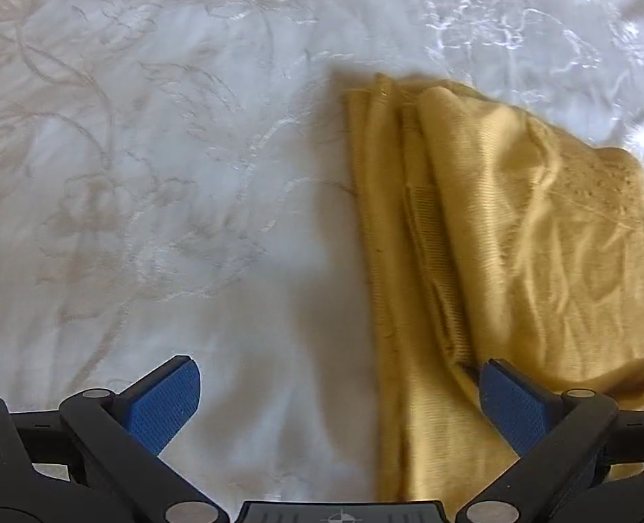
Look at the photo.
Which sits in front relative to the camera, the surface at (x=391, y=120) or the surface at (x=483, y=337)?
That's the surface at (x=483, y=337).
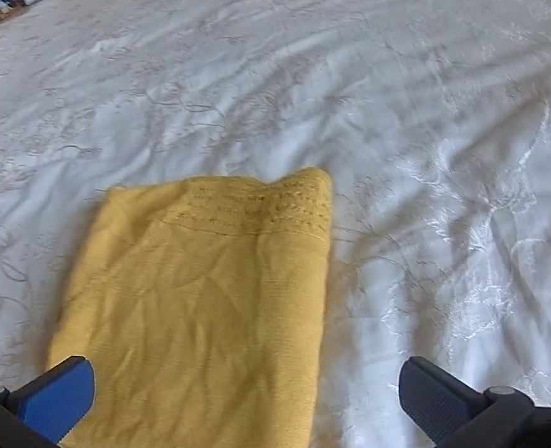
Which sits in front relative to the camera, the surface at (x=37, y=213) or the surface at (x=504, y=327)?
That's the surface at (x=504, y=327).
